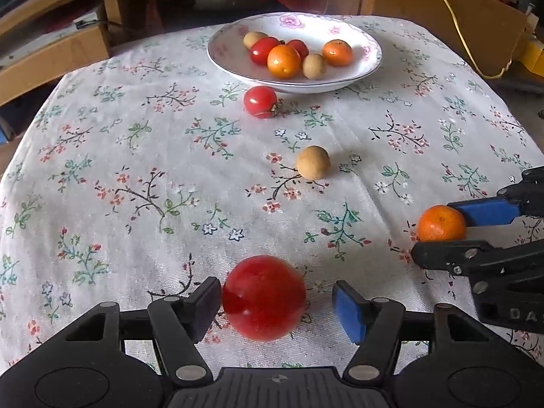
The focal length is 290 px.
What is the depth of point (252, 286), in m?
0.121
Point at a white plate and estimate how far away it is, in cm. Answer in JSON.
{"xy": [228, 53], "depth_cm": 27.7}
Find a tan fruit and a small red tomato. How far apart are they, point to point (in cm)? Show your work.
Tan fruit: at (313, 161), depth ≈ 19.6 cm
Small red tomato: at (263, 294), depth ≈ 12.0 cm
Gap in the image plane ≈ 7.6 cm
Depth gap = 19.6 - 12.0 = 7.6 cm
Total distance = sqrt(gap in the image plane^2 + depth gap^2) = sqrt(7.6^2 + 7.6^2) = 10.7 cm
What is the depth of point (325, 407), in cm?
5.1
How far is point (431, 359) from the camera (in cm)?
6.1
